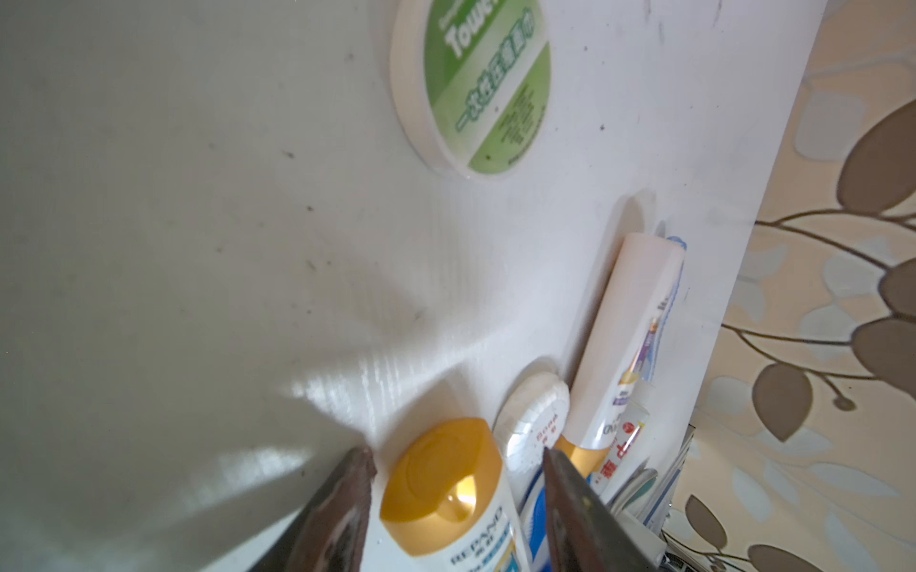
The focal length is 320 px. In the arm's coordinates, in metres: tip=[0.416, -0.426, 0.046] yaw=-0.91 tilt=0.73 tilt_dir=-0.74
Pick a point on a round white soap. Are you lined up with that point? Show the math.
Round white soap: pixel (537, 415)
Going straight down, the gripper lands at: (422, 430)
Error right in the image ≈ 0.052 m
Error up in the image ≈ -0.018 m (measured parallel to the ground, though from here the point appears above the landing spot)
Image right, in the arm's axes = (cos(yaw), sin(yaw)) = (cos(-0.91), sin(-0.91)) = (0.614, -0.790)
Image up, in the arm's axes = (-sin(yaw), cos(yaw)) = (0.790, 0.614)
Move = error right × image right + error up × image up = 0.052 × (0.614, -0.790) + (-0.018) × (0.790, 0.614) = (0.018, -0.052) m
Target = tip + move = (0.416, -0.426) + (0.018, -0.052) = (0.434, -0.478) m
Length of the move = √(0.018² + (-0.052)²) = 0.055 m
Lined up (within 0.02 m)? 0.055 ≥ 0.02, so no
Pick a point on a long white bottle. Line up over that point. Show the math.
Long white bottle: pixel (629, 336)
Going straight down, the gripper lands at: (422, 430)
Error right in the image ≈ 0.101 m
Error up in the image ≈ 0.008 m
Image right, in the arm's axes = (cos(yaw), sin(yaw)) = (cos(-0.91), sin(-0.91)) = (0.614, -0.790)
Image up, in the arm's axes = (-sin(yaw), cos(yaw)) = (0.790, 0.614)
Move = error right × image right + error up × image up = 0.101 × (0.614, -0.790) + 0.008 × (0.790, 0.614) = (0.068, -0.075) m
Target = tip + move = (0.416, -0.426) + (0.068, -0.075) = (0.484, -0.501) m
Length of the move = √(0.068² + (-0.075)²) = 0.101 m
Lined up before moving (within 0.02 m)? 0.101 ≥ 0.02, so no
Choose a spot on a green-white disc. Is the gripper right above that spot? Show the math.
Green-white disc: pixel (489, 85)
Going straight down, the gripper lands at: (422, 430)
Error right in the image ≈ 0.015 m
Error up in the image ≈ 0.096 m
Image right, in the arm's axes = (cos(yaw), sin(yaw)) = (cos(-0.91), sin(-0.91)) = (0.614, -0.790)
Image up, in the arm's axes = (-sin(yaw), cos(yaw)) = (0.790, 0.614)
Move = error right × image right + error up × image up = 0.015 × (0.614, -0.790) + 0.096 × (0.790, 0.614) = (0.085, 0.047) m
Target = tip + move = (0.416, -0.426) + (0.085, 0.047) = (0.501, -0.379) m
Length of the move = √(0.085² + 0.047²) = 0.097 m
Lined up (within 0.02 m)? 0.097 ≥ 0.02, so no
